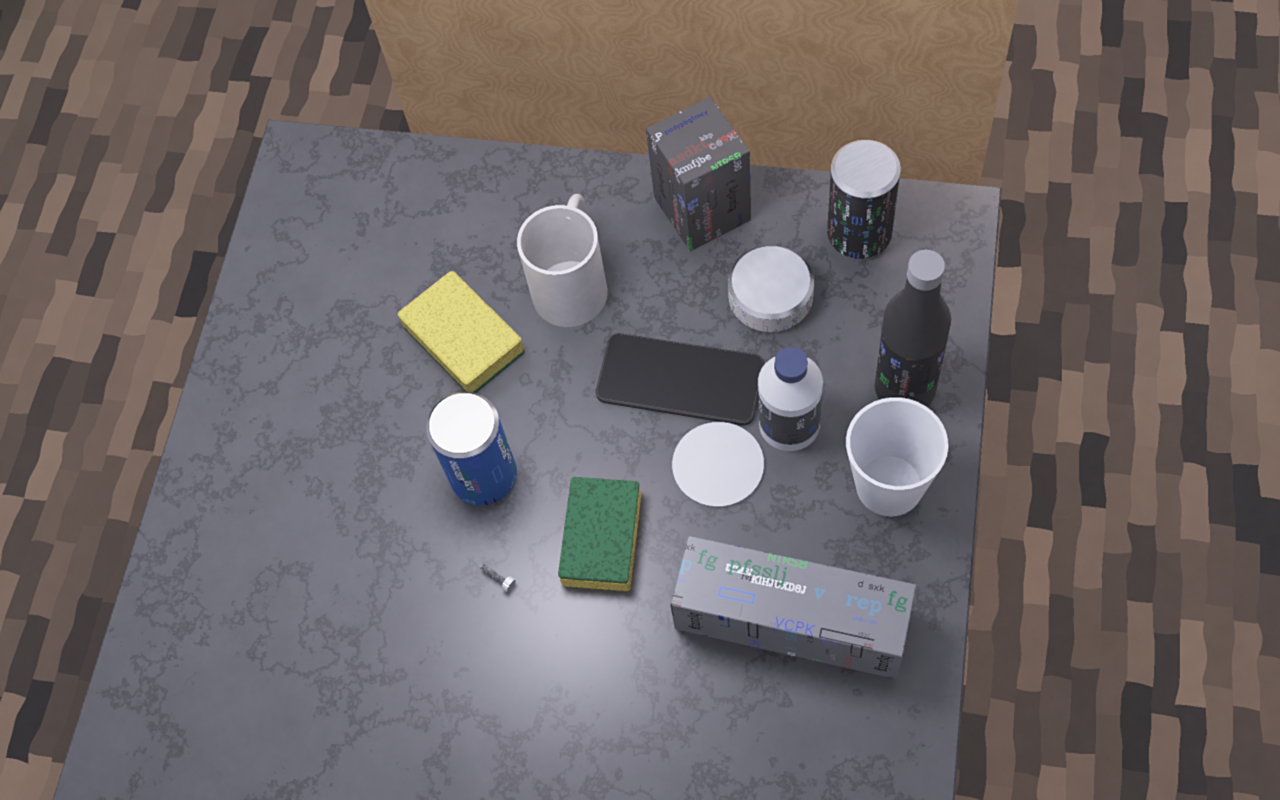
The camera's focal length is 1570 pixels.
From this vantage point, how far off is the coaster @ <718, 464>?
Options: 1.50 m | 2.28 m
1.50 m
What is the Euclidean distance between the sponge @ <461, 333> and the point at <887, 767>?
Options: 0.41 m | 0.58 m | 0.28 m
0.58 m
I need to know: is the point at <887, 767> over 2 m from the camera?
Options: No | Yes
No
